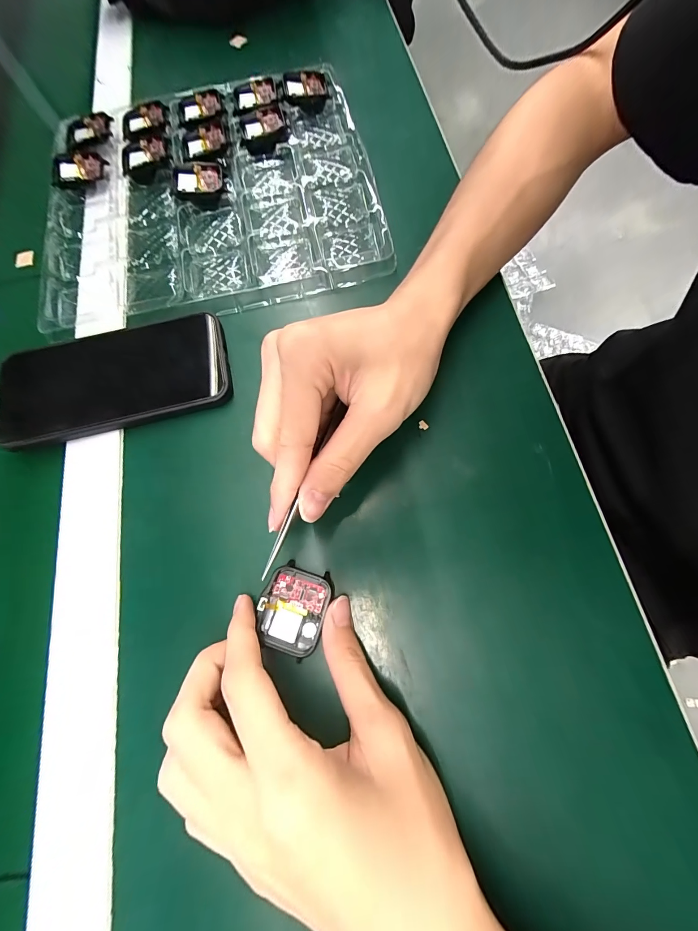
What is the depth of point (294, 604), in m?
0.19
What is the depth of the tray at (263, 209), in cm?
30.8
